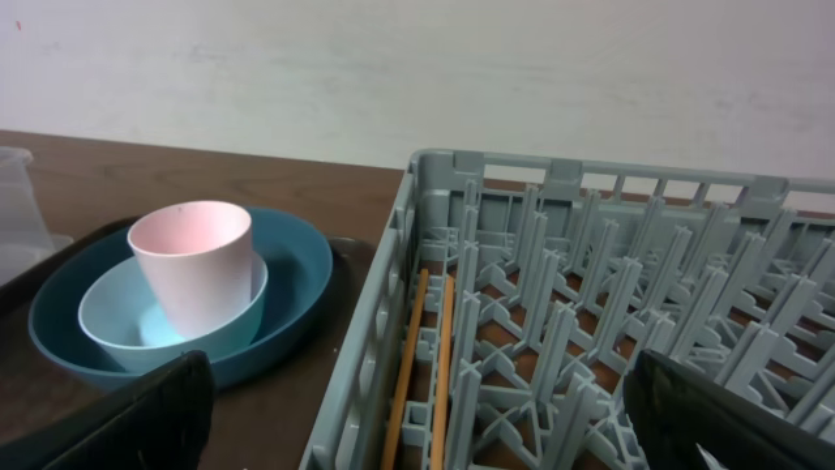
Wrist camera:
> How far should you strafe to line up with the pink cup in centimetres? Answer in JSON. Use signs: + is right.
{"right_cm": -16.8}
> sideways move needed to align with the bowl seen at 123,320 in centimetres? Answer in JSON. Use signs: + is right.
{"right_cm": -21.2}
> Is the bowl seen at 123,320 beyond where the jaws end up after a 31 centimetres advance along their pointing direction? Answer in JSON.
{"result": false}
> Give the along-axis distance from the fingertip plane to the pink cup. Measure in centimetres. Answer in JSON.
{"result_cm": 21.0}
